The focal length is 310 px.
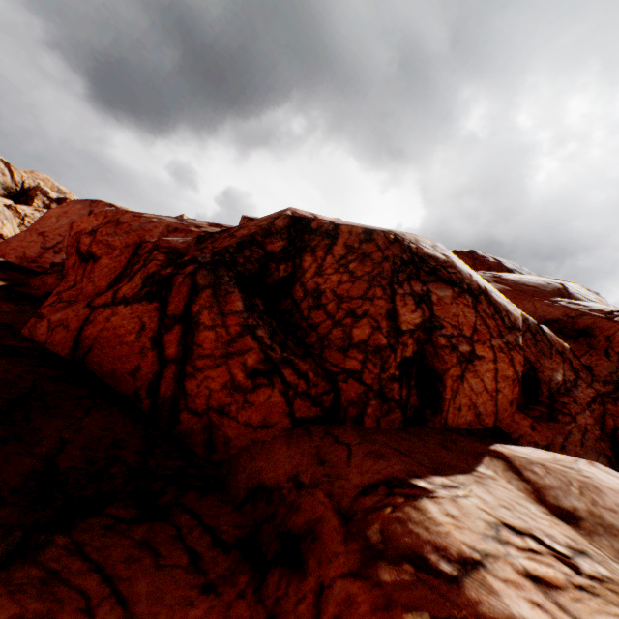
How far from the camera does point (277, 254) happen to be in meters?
9.86

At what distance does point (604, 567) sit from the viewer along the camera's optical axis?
4855 mm

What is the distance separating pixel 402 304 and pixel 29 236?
3357 centimetres

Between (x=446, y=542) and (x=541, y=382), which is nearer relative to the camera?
(x=446, y=542)

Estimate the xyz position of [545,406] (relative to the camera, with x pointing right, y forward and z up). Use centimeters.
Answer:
(838, 1097, -344)

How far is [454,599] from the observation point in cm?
386

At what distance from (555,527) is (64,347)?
42.6 feet

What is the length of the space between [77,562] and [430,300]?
8.87 metres

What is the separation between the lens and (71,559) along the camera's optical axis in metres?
4.38

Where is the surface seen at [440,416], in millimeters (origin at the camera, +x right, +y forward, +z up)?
(3576, 8445, -2916)

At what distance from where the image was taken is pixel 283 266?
975 centimetres

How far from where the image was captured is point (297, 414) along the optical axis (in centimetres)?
759

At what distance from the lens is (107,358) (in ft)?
29.9

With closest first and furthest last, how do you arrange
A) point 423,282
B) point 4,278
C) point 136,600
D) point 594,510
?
point 136,600, point 594,510, point 423,282, point 4,278

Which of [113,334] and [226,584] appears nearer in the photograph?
[226,584]

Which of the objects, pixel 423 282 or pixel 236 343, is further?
pixel 423 282

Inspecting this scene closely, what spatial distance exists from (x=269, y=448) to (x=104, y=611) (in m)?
3.61

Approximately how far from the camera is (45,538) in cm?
443

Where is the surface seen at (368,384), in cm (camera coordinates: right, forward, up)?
(144, 762, -184)

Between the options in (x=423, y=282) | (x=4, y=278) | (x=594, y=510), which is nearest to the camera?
(x=594, y=510)

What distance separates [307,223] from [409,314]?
14.4 feet

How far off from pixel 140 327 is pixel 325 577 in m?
7.66

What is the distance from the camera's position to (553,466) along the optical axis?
22.7 feet
